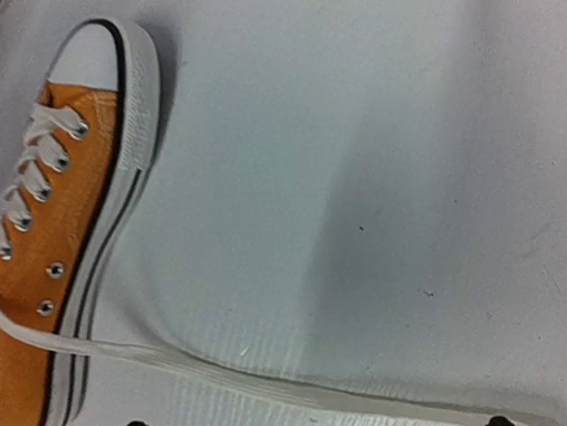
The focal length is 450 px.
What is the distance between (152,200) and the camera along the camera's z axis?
0.761ft

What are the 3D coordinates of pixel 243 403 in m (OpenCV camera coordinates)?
(-0.020, 0.091, 0.201)

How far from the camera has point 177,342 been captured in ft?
0.711

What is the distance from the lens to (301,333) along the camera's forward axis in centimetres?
19.7

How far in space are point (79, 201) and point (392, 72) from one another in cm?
16.0

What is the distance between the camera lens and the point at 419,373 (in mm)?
177

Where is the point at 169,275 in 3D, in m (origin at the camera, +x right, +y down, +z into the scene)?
(-0.059, 0.032, 0.222)

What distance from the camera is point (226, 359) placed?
207 mm

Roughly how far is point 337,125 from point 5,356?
19.6 cm

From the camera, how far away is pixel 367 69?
202 mm

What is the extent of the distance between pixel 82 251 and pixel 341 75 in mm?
154

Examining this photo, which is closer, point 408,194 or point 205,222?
point 408,194

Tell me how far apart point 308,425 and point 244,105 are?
15.7cm

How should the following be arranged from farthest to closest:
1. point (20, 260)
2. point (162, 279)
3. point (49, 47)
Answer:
point (49, 47) > point (162, 279) > point (20, 260)

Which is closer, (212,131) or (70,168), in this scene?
(70,168)

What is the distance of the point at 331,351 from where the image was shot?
0.627 ft

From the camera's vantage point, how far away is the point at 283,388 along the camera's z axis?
19.6cm

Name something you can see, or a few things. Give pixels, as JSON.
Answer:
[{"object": "strand", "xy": [341, 399]}]
